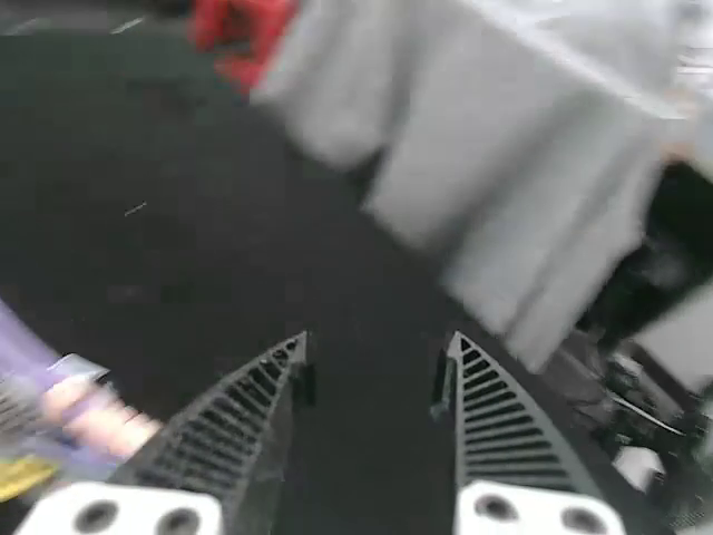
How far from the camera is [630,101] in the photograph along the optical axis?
559mm

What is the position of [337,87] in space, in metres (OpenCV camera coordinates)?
(-0.018, -0.269, 0.778)

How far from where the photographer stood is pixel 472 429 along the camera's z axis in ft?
0.317

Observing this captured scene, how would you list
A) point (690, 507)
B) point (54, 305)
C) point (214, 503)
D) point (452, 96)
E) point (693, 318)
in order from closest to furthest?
point (214, 503)
point (54, 305)
point (452, 96)
point (690, 507)
point (693, 318)

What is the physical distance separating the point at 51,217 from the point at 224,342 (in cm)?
20.0

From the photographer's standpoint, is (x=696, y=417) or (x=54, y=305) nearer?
(x=54, y=305)

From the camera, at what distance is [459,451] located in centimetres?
9.1

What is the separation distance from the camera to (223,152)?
2.004ft

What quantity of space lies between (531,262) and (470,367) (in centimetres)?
62.5

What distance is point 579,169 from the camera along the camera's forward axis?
61.6cm

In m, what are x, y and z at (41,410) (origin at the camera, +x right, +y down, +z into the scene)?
(-0.125, 0.060, 0.206)

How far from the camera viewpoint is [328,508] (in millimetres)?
393

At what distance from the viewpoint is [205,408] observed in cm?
9.8

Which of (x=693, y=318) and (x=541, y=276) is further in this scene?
(x=693, y=318)

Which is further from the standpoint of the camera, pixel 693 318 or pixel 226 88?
pixel 693 318

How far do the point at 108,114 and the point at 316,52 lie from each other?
0.327 meters

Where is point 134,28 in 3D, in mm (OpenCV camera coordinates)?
(-300, -327, 709)

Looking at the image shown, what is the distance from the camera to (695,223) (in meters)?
1.455

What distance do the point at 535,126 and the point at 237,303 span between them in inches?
16.63

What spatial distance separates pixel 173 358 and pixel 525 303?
1.682ft

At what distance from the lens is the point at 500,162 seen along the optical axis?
0.674m

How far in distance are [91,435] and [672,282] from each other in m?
1.759

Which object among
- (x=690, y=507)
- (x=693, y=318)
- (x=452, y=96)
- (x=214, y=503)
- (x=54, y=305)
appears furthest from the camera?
(x=693, y=318)
